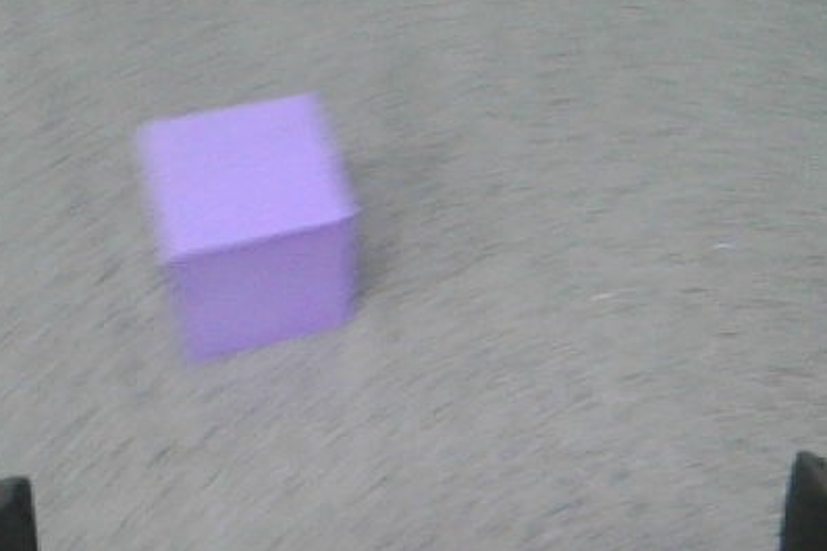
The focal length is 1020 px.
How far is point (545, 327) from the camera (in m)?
0.39
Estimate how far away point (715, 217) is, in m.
0.42
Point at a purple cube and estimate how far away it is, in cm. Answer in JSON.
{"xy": [248, 186], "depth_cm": 34.2}
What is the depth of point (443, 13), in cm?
49.5
